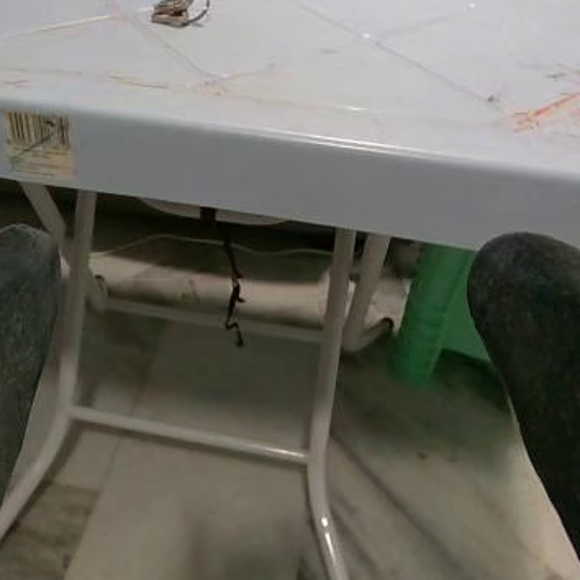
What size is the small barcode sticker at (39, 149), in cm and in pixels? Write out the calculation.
Actual size: about 2.8 cm
Opposite edges: (39, 115), (39, 177)
Apparent size = 177 - 115 = 62 px
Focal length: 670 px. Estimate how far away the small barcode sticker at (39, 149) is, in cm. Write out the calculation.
Distance from the camera = focal length * actual size / apparent size = 670 * 2.8 / 62 = 30.3 cm
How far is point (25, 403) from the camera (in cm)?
8.8
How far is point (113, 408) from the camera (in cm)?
103.6
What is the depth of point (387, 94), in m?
0.313
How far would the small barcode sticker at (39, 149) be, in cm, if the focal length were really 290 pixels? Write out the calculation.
Distance from the camera = focal length * actual size / apparent size = 290 * 2.8 / 62 = 13.1 cm
